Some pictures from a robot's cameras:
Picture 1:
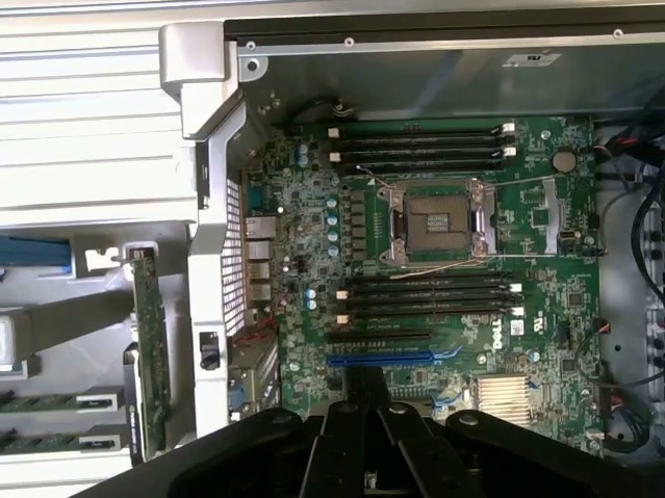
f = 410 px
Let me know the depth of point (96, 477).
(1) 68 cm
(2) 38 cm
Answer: 2
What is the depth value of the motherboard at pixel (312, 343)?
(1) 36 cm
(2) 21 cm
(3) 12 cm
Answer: 1
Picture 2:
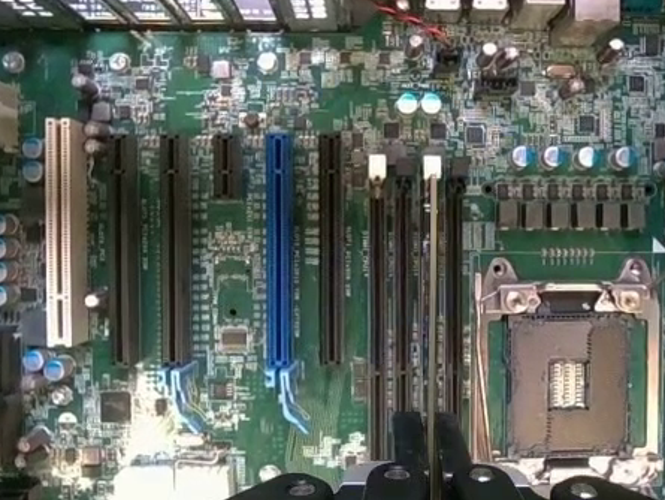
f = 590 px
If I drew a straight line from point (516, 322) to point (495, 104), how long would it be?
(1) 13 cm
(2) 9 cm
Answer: 2
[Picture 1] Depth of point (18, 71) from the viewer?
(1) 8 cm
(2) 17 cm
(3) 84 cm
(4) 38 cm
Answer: 4
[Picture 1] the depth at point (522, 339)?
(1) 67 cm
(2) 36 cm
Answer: 2
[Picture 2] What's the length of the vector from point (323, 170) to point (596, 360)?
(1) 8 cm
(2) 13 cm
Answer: 2
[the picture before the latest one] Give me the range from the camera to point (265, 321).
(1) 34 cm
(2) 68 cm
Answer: 1
